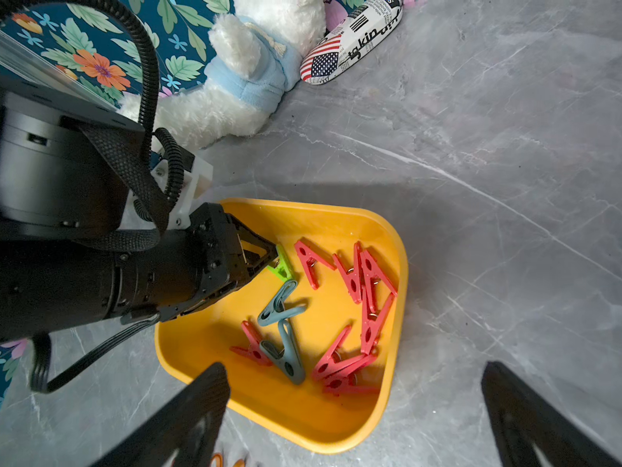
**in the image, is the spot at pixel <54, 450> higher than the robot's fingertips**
no

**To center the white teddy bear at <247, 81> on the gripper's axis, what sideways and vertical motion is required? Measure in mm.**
128 millimetres left, 95 millimetres up

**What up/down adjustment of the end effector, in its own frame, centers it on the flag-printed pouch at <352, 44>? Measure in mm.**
135 millimetres up

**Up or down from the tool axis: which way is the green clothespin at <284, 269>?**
down

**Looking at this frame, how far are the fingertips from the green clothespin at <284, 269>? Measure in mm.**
213 millimetres

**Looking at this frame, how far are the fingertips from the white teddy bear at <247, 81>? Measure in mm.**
340 millimetres

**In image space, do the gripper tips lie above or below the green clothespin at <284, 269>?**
below

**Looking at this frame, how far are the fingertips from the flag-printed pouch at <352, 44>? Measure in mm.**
369 millimetres

